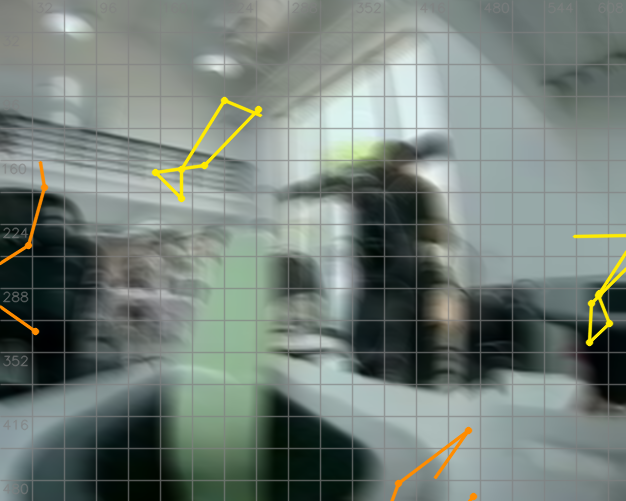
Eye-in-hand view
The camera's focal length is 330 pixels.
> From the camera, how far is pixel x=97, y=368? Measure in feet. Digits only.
3.8
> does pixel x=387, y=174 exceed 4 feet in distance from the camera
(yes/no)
Yes.
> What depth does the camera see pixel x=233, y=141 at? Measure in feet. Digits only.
22.4
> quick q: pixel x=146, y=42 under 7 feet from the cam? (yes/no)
No.
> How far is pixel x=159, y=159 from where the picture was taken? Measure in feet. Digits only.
18.8
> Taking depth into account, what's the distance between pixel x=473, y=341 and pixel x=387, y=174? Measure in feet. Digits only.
5.7
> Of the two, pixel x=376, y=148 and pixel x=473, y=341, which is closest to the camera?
pixel x=473, y=341
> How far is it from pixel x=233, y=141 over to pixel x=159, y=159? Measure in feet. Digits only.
5.9
